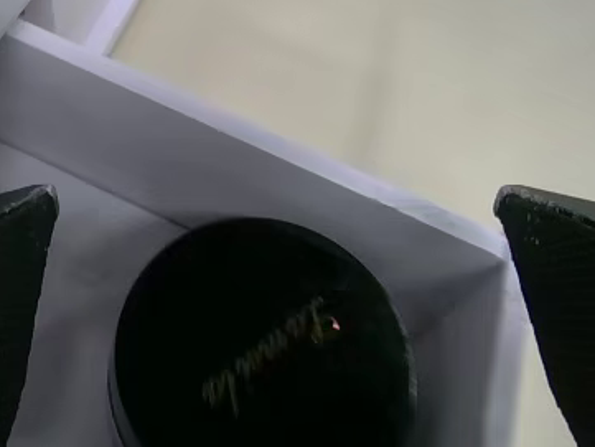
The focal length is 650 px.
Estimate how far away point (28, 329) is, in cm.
8.7
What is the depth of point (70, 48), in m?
0.129
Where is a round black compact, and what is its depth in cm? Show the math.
Position in the image: (262, 380)
Edges: (111, 374), (412, 374)
Apparent size = 412 - 111 = 301 px
Actual size ≈ 4.9 cm
Distance from the camera = focal length · actual size / apparent size = 650 · 4.9 / 301 = 10.6 cm
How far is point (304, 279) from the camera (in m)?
0.114
